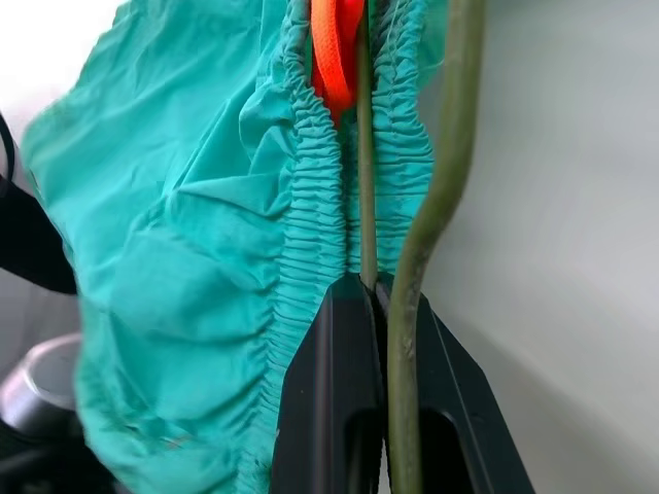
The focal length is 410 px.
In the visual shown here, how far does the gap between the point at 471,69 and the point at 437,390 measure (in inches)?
1.98

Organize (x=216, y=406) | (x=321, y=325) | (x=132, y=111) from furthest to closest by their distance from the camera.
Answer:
(x=132, y=111), (x=216, y=406), (x=321, y=325)

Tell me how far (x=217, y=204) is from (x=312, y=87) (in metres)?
0.040

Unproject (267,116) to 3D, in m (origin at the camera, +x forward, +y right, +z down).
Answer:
(0.109, -0.016, -0.035)

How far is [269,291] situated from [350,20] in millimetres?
68

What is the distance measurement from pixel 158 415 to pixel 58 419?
297 millimetres

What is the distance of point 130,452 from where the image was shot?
0.107 meters

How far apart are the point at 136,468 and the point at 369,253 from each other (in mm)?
84

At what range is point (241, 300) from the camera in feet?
0.357

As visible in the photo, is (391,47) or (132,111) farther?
(132,111)

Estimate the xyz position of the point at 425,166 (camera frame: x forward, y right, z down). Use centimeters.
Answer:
(9.1, 2.2, -1.8)

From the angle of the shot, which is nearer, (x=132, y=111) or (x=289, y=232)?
(x=289, y=232)

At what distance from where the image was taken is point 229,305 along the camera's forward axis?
0.358 feet

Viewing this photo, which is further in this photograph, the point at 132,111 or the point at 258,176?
the point at 132,111

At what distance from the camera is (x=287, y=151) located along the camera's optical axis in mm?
106

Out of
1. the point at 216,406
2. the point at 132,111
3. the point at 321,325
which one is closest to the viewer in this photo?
the point at 321,325

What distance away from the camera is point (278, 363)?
102 millimetres

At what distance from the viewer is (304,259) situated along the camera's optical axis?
10.2 cm

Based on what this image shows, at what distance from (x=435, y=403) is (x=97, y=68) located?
250mm

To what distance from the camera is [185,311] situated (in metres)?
0.110

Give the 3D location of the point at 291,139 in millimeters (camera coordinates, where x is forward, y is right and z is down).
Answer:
(106, -9, -28)

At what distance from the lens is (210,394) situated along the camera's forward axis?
0.344 ft

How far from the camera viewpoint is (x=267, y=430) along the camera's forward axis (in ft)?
0.323
